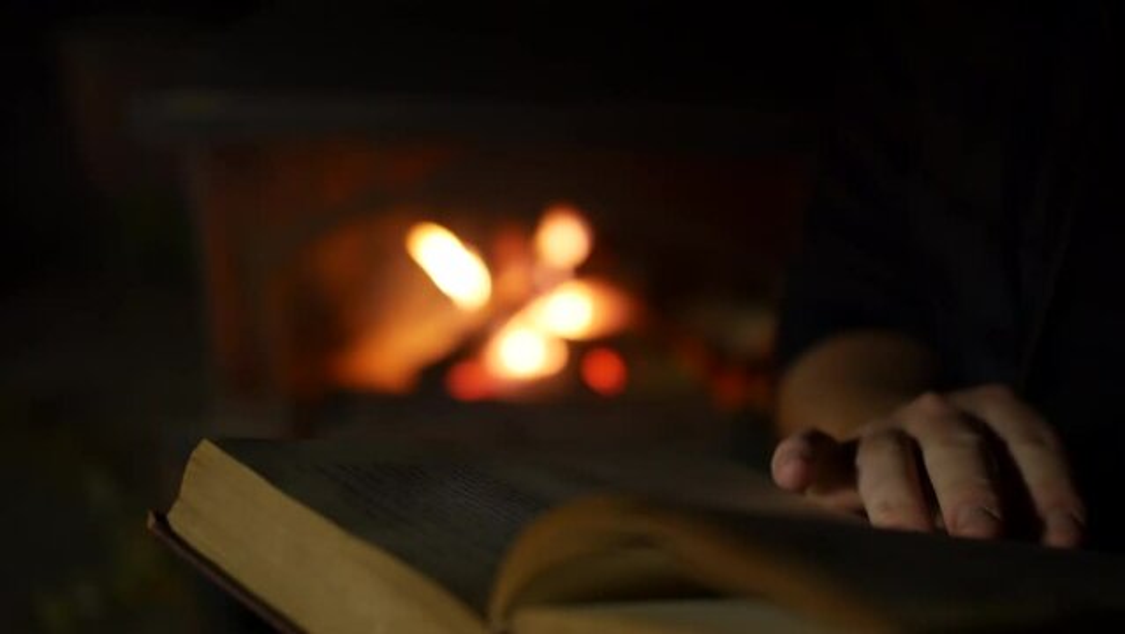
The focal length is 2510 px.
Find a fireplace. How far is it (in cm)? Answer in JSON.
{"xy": [481, 256], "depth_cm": 315.6}
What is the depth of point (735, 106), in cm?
275.5
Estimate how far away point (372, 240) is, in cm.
327.1
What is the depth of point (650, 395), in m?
3.271
